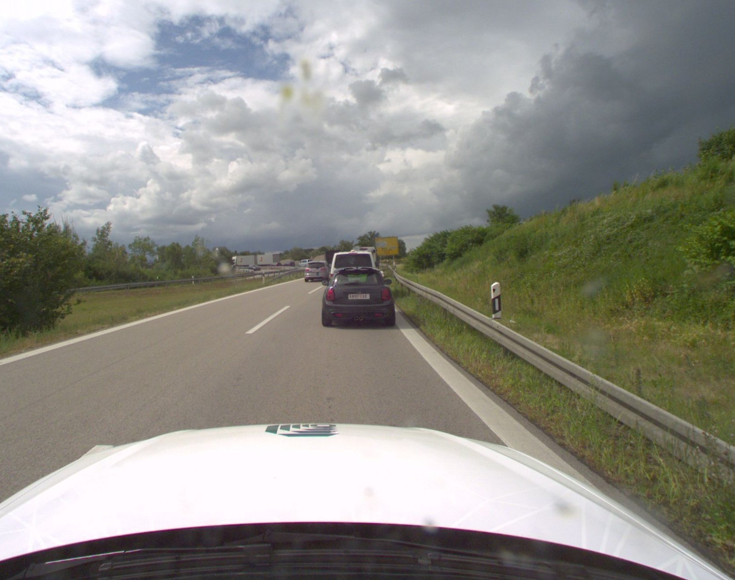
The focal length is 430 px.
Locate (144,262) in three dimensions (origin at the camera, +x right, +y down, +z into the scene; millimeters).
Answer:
(-36641, -4294, 65590)

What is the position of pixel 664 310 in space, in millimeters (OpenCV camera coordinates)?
(6609, 404, 11246)

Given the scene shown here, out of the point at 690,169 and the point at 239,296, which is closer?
the point at 239,296

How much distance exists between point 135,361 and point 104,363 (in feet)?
1.51

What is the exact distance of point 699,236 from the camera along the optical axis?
11.4m

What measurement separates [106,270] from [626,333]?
57.2m

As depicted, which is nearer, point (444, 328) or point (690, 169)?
point (444, 328)

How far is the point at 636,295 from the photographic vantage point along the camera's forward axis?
1266cm

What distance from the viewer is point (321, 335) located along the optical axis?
9.25 metres

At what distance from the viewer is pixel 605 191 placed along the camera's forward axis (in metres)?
30.2

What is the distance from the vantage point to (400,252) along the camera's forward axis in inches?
3136

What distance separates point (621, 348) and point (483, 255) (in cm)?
2803

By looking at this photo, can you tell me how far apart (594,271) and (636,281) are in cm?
317

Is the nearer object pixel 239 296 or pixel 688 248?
pixel 688 248

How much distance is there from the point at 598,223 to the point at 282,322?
594 inches

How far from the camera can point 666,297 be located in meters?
11.8

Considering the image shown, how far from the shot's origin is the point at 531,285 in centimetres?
1783

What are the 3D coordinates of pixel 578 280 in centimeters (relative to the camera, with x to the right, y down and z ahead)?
(688, -37, 1596)

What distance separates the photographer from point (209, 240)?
75.0 metres

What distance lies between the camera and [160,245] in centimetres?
6787

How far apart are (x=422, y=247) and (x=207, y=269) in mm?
36659

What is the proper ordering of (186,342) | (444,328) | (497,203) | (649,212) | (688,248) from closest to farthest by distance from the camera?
(186,342) → (444,328) → (688,248) → (649,212) → (497,203)

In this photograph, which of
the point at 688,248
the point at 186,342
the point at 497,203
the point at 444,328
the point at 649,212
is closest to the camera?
the point at 186,342
